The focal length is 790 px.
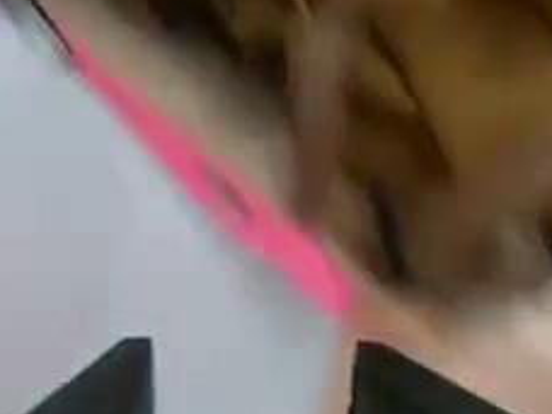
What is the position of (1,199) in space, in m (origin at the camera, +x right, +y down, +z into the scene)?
(-0.077, -0.002, 0.214)

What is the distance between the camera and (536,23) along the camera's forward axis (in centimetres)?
30.0

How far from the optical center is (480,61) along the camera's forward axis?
29.9 centimetres

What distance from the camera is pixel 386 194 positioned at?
0.299 m

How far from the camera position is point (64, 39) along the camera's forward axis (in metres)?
0.265

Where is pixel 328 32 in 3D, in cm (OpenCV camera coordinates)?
(1.8, -6.2, 28.5)

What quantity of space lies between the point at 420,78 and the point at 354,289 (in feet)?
0.260

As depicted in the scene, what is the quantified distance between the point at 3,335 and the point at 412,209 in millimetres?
161

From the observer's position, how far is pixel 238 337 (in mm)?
241

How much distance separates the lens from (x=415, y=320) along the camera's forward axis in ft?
0.975

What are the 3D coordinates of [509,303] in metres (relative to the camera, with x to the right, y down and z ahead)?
(0.095, 0.040, 0.335)

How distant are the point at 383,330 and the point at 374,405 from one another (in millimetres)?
190

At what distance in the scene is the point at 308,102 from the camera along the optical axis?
11.24 inches

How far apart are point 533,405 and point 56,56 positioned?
8.60 inches

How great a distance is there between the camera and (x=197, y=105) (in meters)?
0.289

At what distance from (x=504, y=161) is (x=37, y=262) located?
0.167 metres

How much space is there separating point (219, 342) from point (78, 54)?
110mm

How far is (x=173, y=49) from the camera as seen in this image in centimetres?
29.8
